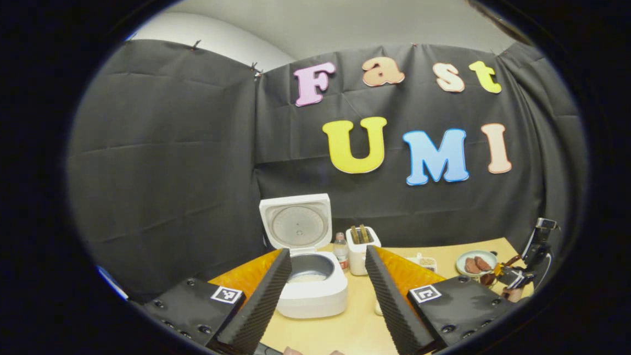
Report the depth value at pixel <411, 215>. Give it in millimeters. 858 mm
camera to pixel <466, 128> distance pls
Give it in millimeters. 663 mm
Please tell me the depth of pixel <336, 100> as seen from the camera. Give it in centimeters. 98.5 cm
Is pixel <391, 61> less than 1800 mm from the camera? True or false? true
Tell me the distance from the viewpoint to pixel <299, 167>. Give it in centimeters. 109.7 cm
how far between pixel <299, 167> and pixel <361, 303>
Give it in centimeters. 90.1 cm
